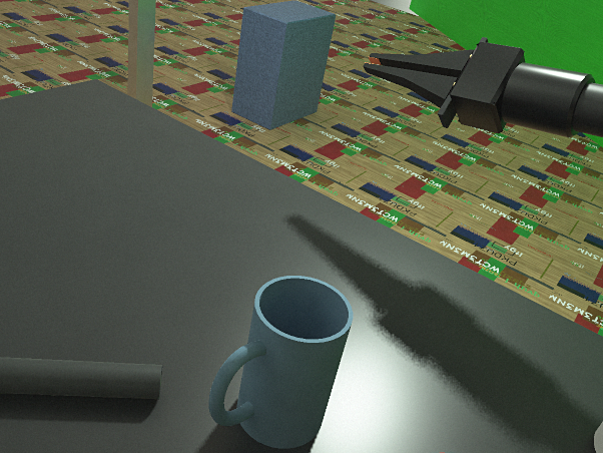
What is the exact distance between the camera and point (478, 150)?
8.536ft

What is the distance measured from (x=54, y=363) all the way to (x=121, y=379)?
4.9 centimetres

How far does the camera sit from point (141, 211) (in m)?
0.638

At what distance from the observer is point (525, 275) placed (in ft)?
6.015

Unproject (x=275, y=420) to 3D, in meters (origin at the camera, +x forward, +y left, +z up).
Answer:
(0.405, 0.018, -0.134)

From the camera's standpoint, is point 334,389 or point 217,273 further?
point 217,273

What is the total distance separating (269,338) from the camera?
37.2cm

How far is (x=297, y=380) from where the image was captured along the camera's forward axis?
0.382 m

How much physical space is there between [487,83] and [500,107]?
2.5 centimetres

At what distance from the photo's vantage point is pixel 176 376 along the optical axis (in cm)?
45.9

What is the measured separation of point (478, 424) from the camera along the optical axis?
1.547 ft

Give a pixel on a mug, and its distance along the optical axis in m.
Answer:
[285, 362], 0.375 m

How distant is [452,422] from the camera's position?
0.469 m

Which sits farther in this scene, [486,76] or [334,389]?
[486,76]

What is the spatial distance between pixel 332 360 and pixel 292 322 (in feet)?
0.207

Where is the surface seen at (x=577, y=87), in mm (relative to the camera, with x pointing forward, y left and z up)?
(504, -235, 118)

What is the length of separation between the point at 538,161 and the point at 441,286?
87.31 inches
